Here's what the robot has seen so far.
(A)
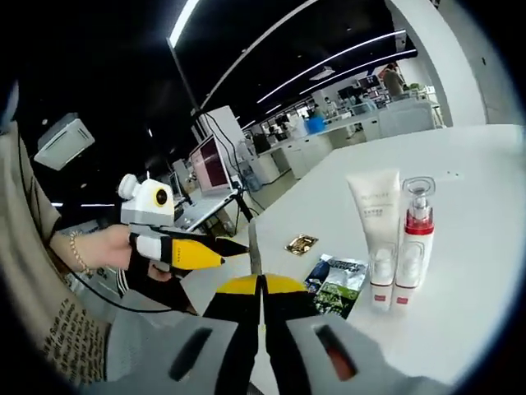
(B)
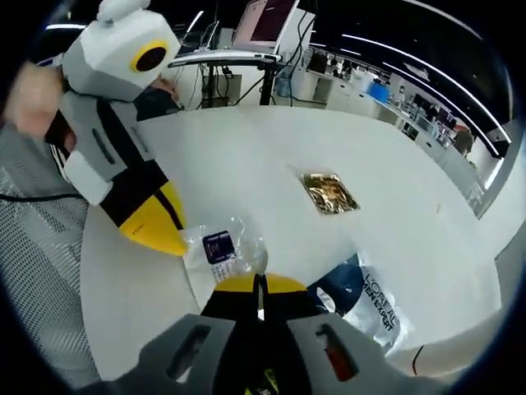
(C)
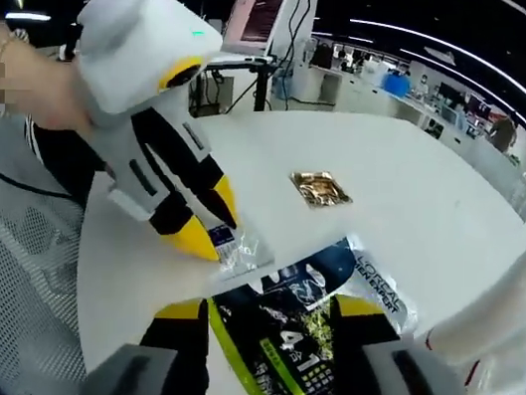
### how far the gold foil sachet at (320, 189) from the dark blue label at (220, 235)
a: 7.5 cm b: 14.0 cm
b: 14.0 cm

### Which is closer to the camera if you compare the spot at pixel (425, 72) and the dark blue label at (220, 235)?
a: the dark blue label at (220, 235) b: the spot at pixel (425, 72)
a: the dark blue label at (220, 235)

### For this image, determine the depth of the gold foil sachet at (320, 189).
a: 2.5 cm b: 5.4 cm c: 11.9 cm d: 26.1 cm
d: 26.1 cm

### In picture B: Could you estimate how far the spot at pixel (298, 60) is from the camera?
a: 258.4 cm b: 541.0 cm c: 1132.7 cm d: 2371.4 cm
a: 258.4 cm

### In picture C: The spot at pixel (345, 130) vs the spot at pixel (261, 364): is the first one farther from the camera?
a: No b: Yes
b: Yes

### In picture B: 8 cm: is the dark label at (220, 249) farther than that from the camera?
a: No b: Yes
b: Yes

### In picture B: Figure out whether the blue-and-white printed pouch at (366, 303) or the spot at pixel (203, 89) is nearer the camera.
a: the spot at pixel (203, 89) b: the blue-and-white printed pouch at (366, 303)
b: the blue-and-white printed pouch at (366, 303)

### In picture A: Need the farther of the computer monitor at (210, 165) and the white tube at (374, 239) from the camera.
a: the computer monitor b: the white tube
a: the computer monitor

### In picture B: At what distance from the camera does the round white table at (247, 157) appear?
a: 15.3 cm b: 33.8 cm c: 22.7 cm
c: 22.7 cm

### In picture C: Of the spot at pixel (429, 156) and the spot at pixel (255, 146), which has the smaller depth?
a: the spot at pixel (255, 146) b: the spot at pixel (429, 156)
a: the spot at pixel (255, 146)

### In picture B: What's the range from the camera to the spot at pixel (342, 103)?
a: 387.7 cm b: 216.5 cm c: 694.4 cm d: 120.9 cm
b: 216.5 cm

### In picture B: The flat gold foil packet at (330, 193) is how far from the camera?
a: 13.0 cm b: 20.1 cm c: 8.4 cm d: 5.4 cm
b: 20.1 cm

